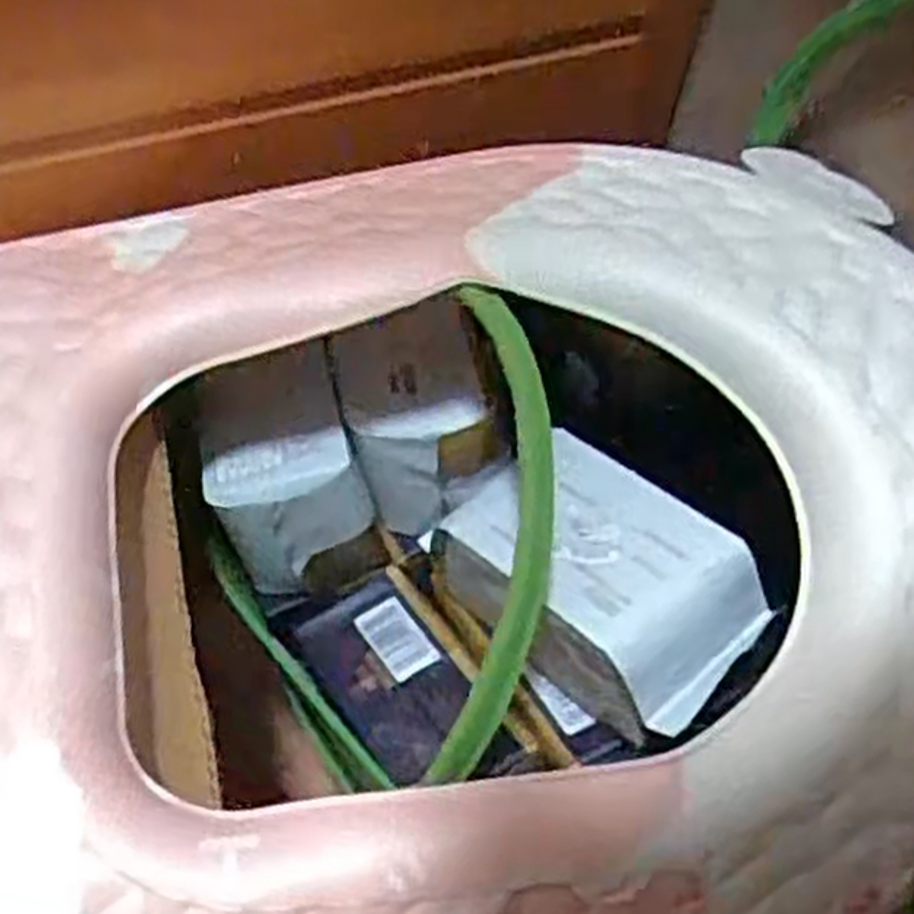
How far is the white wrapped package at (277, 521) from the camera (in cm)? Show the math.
Edge pixels: (240, 447), (299, 590)
Physical span ≈ 6.5 cm
Span in pixels = √((299 - 240)² + (590 - 447)²) = 155 px
Focal length ≈ 1150 px
Depth = focal length × physical span / span in pixels = 1150 × 6.5 / 155 = 48.2 cm
